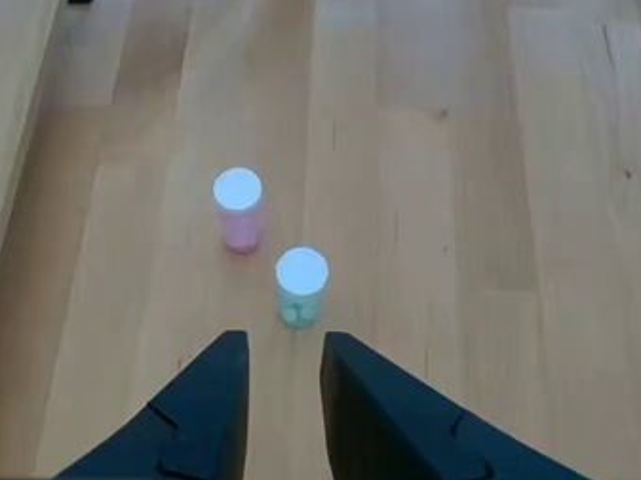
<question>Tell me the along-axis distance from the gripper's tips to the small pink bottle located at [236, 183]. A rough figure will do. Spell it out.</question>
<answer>Twenty-three centimetres</answer>
